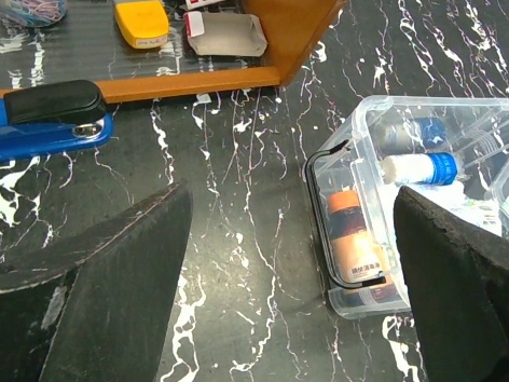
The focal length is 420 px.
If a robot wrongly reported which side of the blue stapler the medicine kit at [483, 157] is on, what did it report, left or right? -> Left
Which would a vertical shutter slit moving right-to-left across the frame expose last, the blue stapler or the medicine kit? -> The blue stapler
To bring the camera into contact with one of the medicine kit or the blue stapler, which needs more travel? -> The medicine kit
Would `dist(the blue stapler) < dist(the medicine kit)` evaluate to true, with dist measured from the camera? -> Yes
